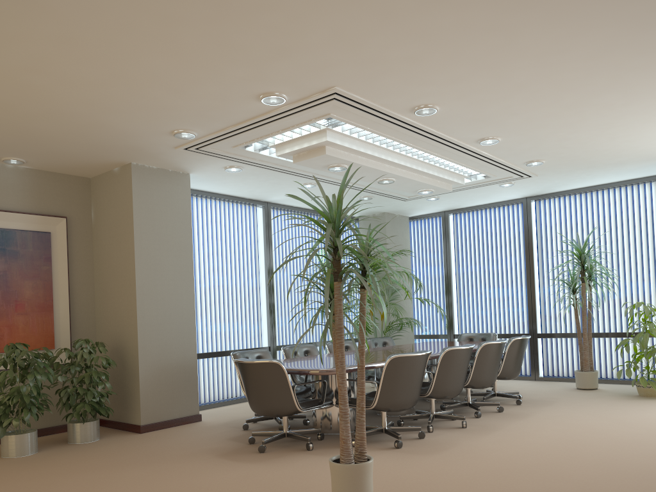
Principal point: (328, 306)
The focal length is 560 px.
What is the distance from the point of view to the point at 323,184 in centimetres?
781

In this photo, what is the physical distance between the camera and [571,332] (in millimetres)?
9091

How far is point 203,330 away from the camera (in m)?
7.94

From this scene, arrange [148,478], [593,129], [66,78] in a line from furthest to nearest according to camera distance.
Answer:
[593,129], [148,478], [66,78]

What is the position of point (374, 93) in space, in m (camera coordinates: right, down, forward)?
(0.38, -1.76, 4.66)

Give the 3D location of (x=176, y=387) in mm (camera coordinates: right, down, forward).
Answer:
(-1791, 959, 6678)

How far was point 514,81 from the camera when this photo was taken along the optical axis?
4544mm

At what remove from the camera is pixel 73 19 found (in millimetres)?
3342

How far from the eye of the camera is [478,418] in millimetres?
6322

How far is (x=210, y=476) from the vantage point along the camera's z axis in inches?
175

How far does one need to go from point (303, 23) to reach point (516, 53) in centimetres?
159

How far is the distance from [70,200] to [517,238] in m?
6.90

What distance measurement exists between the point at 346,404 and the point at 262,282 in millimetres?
5912

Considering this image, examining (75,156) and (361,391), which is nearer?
(361,391)

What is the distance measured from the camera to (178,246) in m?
6.78

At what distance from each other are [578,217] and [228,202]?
5487 millimetres

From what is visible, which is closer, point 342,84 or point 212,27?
point 212,27

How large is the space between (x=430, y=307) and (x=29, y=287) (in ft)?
22.5

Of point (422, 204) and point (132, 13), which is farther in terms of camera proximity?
point (422, 204)

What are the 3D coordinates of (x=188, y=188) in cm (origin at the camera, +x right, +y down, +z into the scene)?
(-171, -144, 693)

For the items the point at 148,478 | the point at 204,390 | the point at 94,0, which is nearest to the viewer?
the point at 94,0

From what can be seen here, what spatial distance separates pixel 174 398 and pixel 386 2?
4.90 metres

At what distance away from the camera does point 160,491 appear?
13.5 feet
